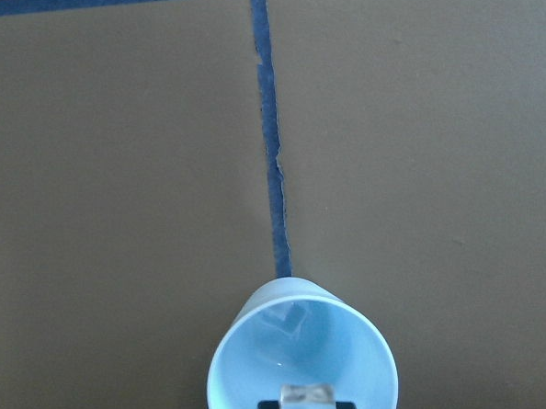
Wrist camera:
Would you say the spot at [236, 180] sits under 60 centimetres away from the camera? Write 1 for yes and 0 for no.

1

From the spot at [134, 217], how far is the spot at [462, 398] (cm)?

22.6 centimetres.

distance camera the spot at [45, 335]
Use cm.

25.2 centimetres.

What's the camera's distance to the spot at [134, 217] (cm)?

25.0 centimetres.

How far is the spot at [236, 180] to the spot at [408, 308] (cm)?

12.8 centimetres.

